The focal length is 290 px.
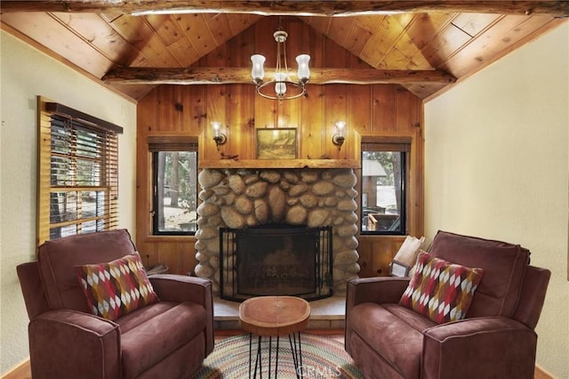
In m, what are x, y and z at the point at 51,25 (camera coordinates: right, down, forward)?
(-1.77, -1.24, 2.18)

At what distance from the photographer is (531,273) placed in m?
1.62

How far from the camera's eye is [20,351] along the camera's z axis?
2.06 metres

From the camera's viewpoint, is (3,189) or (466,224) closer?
(3,189)

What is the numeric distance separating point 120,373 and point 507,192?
9.65 feet

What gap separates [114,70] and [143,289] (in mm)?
2250

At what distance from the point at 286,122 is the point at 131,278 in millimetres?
2395

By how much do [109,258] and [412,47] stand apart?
3.38 meters

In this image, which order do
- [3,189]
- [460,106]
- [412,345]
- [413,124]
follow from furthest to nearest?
[413,124] > [460,106] > [3,189] > [412,345]

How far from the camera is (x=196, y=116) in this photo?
3.60m

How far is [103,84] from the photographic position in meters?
3.01

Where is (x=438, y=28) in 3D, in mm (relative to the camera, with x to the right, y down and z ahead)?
(1396, -1460, 2602)

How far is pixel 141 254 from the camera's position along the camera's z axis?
144 inches

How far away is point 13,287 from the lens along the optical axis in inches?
79.4

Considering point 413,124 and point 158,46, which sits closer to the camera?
point 158,46

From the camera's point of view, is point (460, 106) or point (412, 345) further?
point (460, 106)

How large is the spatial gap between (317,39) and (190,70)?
5.51ft

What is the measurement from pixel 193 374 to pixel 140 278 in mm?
792

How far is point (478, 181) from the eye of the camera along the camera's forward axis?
105 inches

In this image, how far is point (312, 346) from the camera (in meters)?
2.45

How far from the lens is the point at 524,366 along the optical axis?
1.53 m

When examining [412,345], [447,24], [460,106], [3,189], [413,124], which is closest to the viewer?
[412,345]

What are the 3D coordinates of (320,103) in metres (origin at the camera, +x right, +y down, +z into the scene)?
(0.45, -1.07, 3.59)
